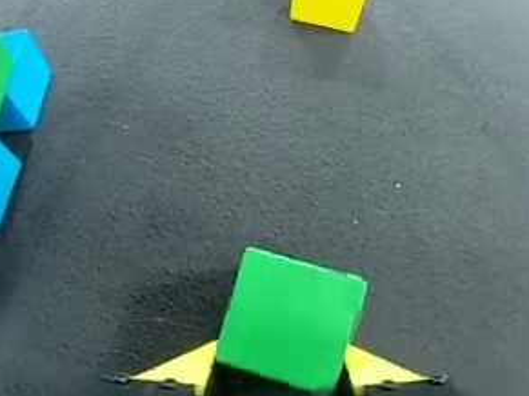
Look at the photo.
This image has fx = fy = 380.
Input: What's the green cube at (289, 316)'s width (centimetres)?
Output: ~3.1 centimetres.
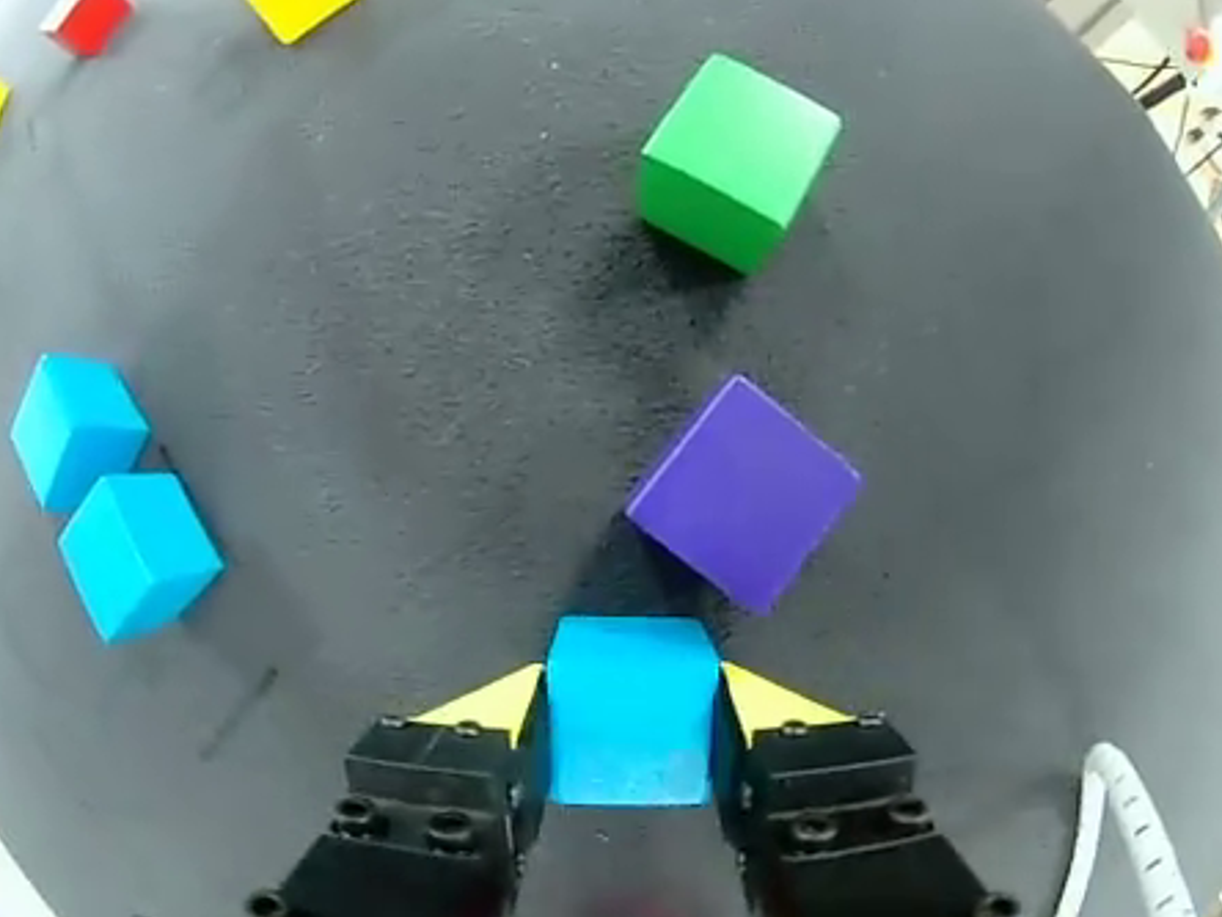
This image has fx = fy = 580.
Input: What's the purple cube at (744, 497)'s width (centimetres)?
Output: ~3.0 centimetres.
